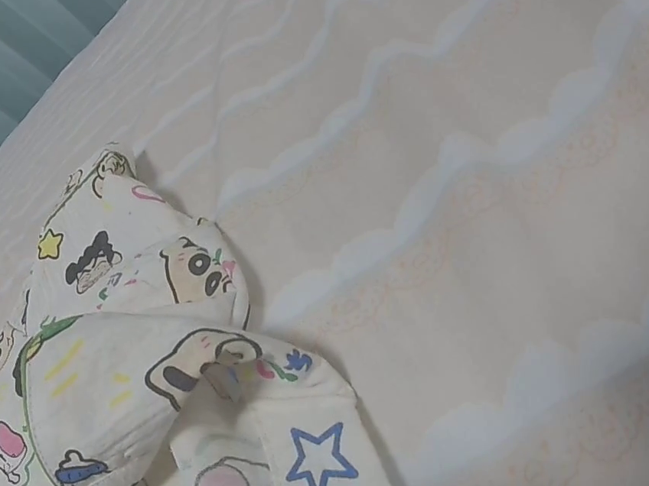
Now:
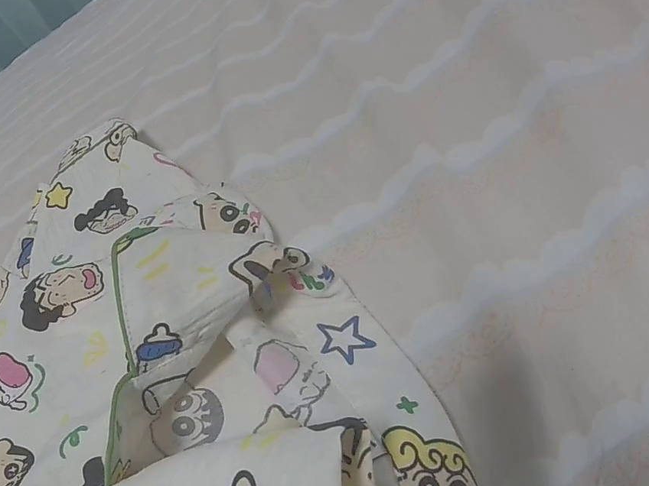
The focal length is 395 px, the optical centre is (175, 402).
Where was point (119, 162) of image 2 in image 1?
[104, 200]
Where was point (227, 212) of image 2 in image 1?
[197, 263]
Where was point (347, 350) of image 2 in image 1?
[319, 479]
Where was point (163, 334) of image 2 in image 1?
[77, 460]
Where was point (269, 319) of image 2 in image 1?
[235, 414]
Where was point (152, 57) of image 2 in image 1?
[164, 59]
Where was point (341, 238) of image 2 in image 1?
[341, 290]
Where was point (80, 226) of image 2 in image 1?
[70, 278]
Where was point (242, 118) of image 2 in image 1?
[237, 124]
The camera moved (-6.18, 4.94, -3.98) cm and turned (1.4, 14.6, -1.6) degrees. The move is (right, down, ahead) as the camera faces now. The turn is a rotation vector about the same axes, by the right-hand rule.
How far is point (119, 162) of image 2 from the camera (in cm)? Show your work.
Same point in image 1: (104, 200)
Lens distortion: too large to triangulate
Estimated depth: about 26.2 cm
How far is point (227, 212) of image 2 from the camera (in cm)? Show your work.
Same point in image 1: (197, 263)
Lens distortion: too large to triangulate
Estimated depth: about 21.2 cm
